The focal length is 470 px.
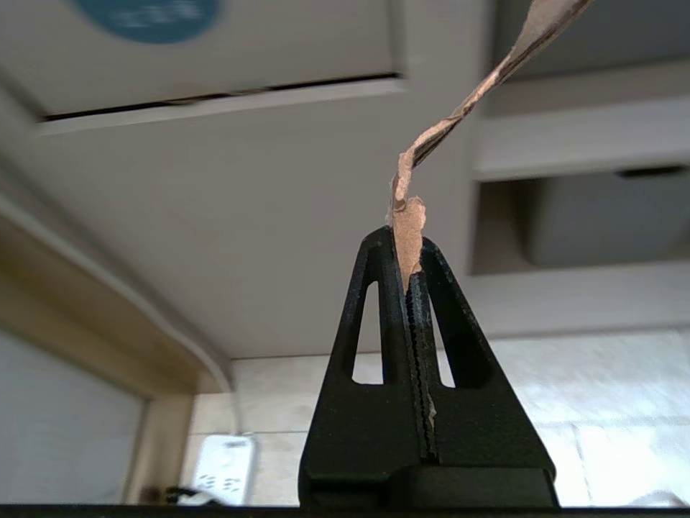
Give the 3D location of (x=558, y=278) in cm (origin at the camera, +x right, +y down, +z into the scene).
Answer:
(36.2, 3.3, 79.6)

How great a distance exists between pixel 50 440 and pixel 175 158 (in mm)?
388

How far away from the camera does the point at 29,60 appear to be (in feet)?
1.12

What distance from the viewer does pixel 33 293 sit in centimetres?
51.8

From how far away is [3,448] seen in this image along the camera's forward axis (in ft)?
1.64

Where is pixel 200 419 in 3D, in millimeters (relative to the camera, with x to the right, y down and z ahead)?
(-259, 286, 850)

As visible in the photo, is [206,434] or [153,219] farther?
[206,434]

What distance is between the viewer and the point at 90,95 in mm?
371

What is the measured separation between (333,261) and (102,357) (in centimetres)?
34.1

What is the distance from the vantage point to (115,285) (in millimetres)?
548

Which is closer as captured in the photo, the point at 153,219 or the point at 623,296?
the point at 153,219

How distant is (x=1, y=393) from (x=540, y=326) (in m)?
0.73

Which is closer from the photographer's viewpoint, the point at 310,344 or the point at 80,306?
the point at 80,306

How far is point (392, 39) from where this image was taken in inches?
12.43

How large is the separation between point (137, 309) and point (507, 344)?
0.58 meters

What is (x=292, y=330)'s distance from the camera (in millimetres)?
738

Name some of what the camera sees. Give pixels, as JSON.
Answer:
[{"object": "scrap", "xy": [472, 101]}]

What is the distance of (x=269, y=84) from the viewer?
0.36m
